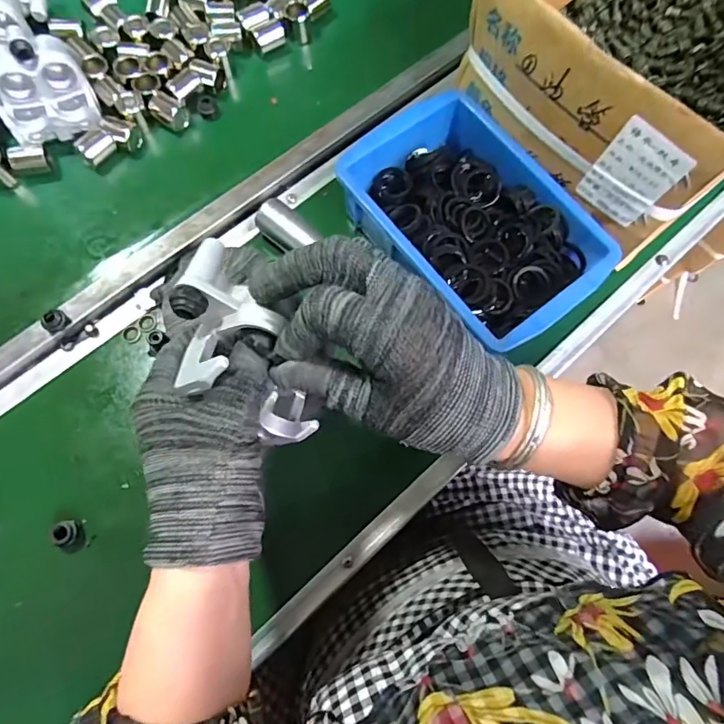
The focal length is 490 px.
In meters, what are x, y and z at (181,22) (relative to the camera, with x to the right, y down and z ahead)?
(-0.172, -0.324, 0.468)

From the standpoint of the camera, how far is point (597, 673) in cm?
19.6

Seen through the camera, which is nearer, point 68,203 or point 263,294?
point 263,294

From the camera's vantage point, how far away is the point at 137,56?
1.482ft

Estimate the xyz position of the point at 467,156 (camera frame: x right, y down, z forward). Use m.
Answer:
(0.093, -0.181, 0.432)

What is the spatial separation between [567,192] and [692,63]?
0.223m

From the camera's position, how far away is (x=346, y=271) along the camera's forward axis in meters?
0.227

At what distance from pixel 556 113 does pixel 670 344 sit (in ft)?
3.391

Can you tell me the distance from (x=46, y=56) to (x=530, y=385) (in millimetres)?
465

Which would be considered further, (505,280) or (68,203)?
(68,203)

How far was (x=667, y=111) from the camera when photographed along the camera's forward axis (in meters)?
0.302

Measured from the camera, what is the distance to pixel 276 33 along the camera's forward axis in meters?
0.476

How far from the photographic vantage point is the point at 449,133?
45.1 cm

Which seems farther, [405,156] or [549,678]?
[405,156]

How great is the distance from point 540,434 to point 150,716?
22.0 centimetres

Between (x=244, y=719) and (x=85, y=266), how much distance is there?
0.352 m

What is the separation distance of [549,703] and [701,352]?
1236mm

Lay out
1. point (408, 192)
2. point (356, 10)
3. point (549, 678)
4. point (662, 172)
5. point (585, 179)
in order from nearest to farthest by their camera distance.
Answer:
1. point (549, 678)
2. point (662, 172)
3. point (585, 179)
4. point (408, 192)
5. point (356, 10)

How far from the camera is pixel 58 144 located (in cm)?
44.1

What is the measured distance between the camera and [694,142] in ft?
1.007

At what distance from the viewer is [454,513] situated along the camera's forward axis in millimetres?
473

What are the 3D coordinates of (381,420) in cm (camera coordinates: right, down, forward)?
(1.0, 2.9, 24.1)

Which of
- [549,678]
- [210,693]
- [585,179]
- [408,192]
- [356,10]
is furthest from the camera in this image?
[356,10]
